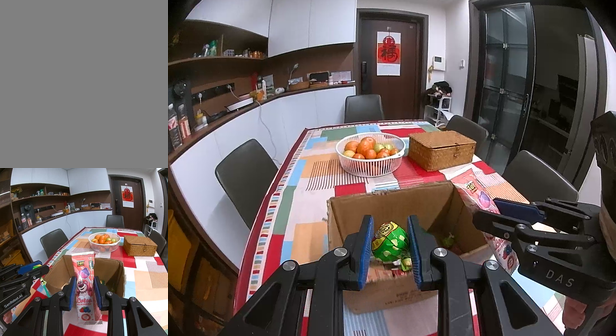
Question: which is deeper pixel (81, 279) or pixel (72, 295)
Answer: Pixel (81, 279) is more distant.

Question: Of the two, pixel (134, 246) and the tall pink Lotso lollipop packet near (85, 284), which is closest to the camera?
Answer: The tall pink Lotso lollipop packet near (85, 284), by the look of it.

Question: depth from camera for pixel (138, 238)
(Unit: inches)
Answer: Depth: 19.8 in.

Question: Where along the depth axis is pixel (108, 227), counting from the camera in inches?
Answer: Close to 42.7 in.

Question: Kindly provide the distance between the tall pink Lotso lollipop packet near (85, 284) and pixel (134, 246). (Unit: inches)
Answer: Somewhere around 18.4 in.

